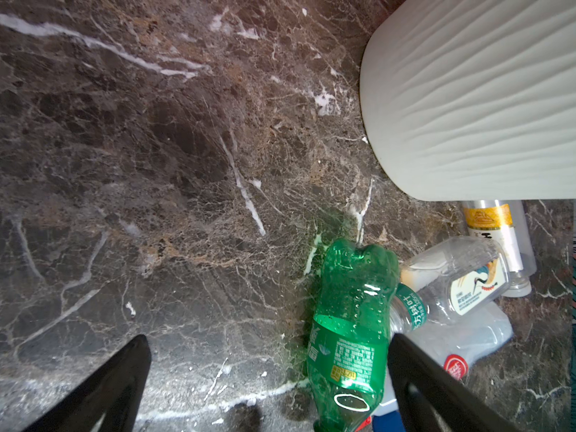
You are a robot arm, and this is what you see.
the green bottle left-right offset (cm; count left as positive)	-7.3
left or right the yellow label at (493, 218)	right
TCP to the green bottle along tool axis (cm)	8.1
